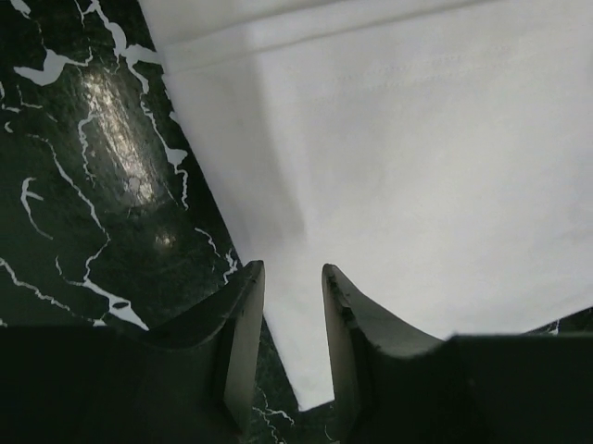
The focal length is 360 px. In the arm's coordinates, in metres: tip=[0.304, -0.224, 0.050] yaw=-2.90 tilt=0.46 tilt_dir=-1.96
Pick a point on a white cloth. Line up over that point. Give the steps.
White cloth: at (400, 142)
Where the gripper would land: (275, 234)
Offset right in the picture ≈ 0.054 m
Offset up in the picture ≈ 0.044 m
Picture right, in the arm's axes = (cos(yaw), sin(yaw)) = (cos(-2.90), sin(-2.90)) = (-0.971, -0.239)
Picture up, in the arm's axes = (-sin(yaw), cos(yaw)) = (0.239, -0.971)
Move = offset right · picture right + offset up · picture up = 0.054 · (-0.971, -0.239) + 0.044 · (0.239, -0.971) = (-0.042, -0.056) m
New position = tip + move = (0.304, -0.224) + (-0.042, -0.056) = (0.262, -0.280) m
Length of the move = √((-0.042)² + (-0.056)²) = 0.070 m
Lined up before the move (within 0.02 m)? 0.070 ≥ 0.02, so no
